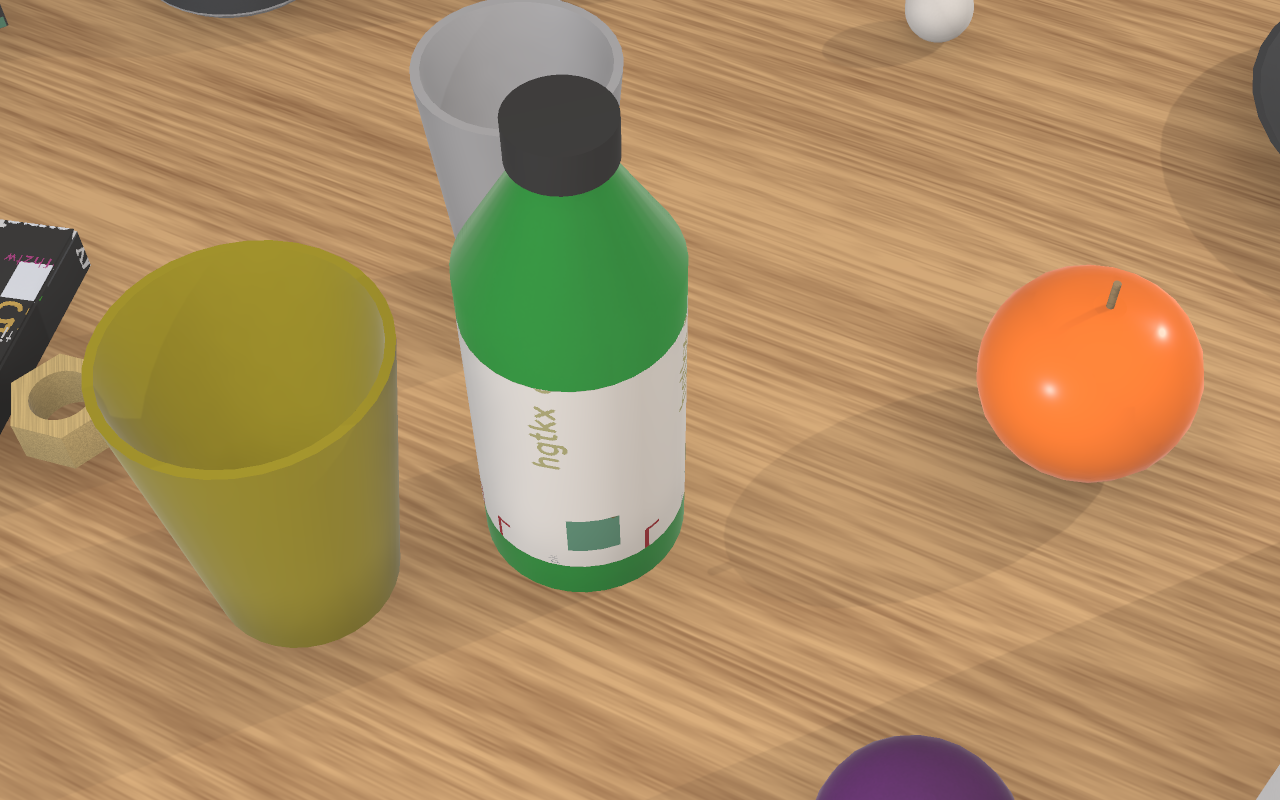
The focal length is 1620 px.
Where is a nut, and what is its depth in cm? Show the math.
Pixel: (42, 402)
Edges: (39, 366), (68, 466)
Size in the image = √((68 - 39)² + (466 - 366)²) = 104 px
Physical size ≈ 3.6 cm
Distance from the camera = focal length · physical size / size in the image = 1620 · 3.6 / 104 = 56.1 cm
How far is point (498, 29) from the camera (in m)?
0.53
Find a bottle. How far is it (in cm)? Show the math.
Pixel: (574, 345)
Edges: (458, 333), (686, 333)
Size in the image = 686 - 458 = 228 px
Physical size ≈ 6.2 cm
Distance from the camera = focal length · physical size / size in the image = 1620 · 6.2 / 228 = 44.1 cm
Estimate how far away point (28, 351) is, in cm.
56.0
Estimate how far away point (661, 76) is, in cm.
65.9
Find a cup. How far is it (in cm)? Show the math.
Pixel: (255, 397)
Edges: (170, 262), (395, 584)
Size in the image = √((395 - 170)² + (584 - 262)²) = 393 px
Physical size ≈ 12.0 cm
Distance from the camera = focal length · physical size / size in the image = 1620 · 12.0 / 393 = 49.5 cm
